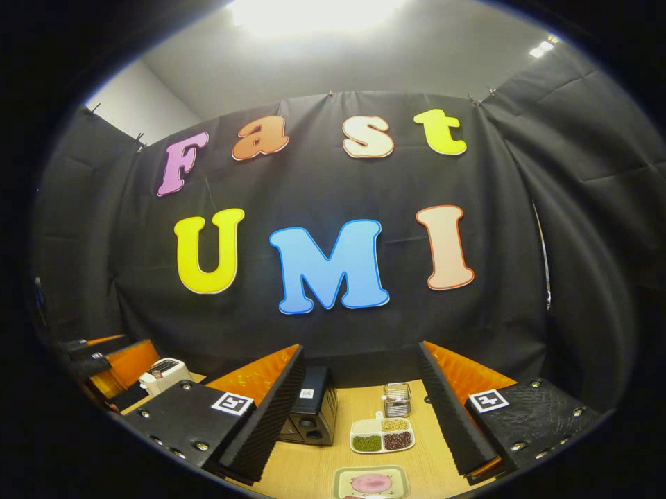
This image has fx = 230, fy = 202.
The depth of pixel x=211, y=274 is 67.1 cm.
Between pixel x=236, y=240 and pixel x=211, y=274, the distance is 16.0 cm.
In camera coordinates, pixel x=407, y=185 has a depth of 67.1 cm.
